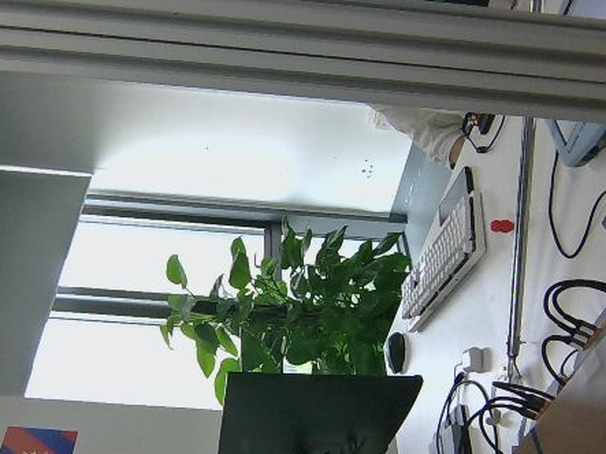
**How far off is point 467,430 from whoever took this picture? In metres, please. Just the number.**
1.153

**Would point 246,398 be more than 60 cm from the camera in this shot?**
yes

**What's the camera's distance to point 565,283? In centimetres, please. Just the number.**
73.5

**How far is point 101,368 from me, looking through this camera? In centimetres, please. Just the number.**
312.3

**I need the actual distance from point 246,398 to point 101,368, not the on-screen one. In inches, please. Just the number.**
91.6

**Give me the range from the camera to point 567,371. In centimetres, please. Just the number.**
83.1

